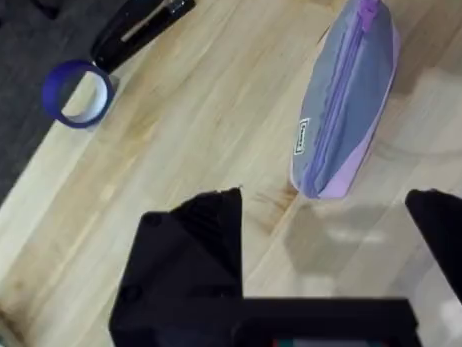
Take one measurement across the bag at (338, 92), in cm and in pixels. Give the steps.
Physical span ≈ 8.2 cm
Edge pixels: (309, 83), (382, 107)
Span in the image = sqrt((382 - 309)^2 + (107 - 83)^2) = 77 px
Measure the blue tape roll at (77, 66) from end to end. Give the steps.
Physical span ≈ 9.5 cm
Edge pixels: (46, 78), (107, 108)
Span in the image = sqrt((107 - 46)^2 + (108 - 78)^2) = 68 px
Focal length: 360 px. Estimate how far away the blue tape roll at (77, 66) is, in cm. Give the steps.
Depth = focal length * physical span / span in the image = 360 * 9.5 / 68 = 50.3 cm
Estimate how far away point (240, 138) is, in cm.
47.9
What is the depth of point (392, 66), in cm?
39.9
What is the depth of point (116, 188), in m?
0.537
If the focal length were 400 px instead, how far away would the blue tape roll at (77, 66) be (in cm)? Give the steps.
Depth = focal length * physical span / span in the image = 400 * 9.5 / 68 = 55.9 cm
